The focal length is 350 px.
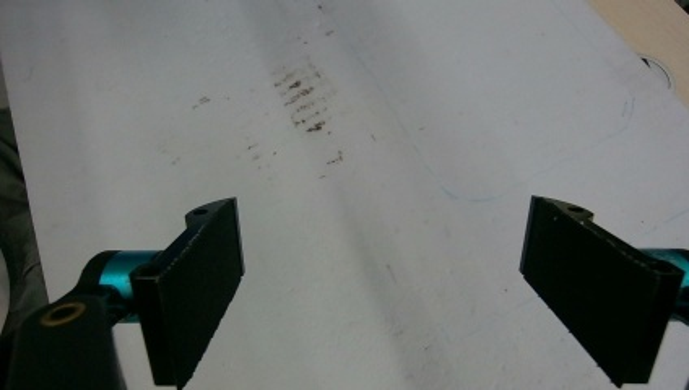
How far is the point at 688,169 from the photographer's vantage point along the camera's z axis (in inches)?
10.18

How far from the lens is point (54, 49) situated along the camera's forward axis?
0.332m

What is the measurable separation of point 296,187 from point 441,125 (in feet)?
0.409

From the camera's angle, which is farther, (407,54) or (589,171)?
(407,54)

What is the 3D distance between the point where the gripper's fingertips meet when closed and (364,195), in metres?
0.156

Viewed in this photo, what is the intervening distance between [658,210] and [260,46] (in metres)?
0.340

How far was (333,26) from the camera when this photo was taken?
1.042 ft

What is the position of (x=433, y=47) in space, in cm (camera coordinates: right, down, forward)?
(7.8, -12.8, 30.4)

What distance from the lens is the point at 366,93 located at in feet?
0.967

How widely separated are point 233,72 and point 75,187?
0.162m

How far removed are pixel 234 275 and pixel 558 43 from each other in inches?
12.97

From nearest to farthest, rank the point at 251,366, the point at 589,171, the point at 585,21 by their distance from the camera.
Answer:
the point at 251,366 → the point at 589,171 → the point at 585,21

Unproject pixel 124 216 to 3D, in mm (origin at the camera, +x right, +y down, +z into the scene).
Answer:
(-173, 17, 277)

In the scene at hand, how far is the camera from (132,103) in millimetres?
308

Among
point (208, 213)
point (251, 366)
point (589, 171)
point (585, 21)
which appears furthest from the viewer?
point (585, 21)

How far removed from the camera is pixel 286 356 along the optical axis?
0.782ft

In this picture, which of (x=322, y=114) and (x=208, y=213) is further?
(x=322, y=114)

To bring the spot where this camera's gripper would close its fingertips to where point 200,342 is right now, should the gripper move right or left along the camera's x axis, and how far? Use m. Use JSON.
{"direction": "left", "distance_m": 0.040}

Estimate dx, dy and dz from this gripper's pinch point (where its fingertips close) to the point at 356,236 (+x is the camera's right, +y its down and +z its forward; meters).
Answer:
(0.001, 0.022, 0.147)

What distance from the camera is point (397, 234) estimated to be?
25.8 centimetres

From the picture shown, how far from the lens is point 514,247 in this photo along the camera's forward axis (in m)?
0.250

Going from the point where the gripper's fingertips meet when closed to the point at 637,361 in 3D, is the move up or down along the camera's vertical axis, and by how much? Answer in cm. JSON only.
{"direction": "down", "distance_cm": 2.3}

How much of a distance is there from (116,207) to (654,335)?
322 mm

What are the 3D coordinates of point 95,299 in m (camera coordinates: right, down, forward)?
(-0.043, 0.018, 0.061)

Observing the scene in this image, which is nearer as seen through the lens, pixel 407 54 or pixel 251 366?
pixel 251 366

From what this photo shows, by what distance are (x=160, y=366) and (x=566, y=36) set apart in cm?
36.5

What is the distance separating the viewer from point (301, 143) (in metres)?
0.285
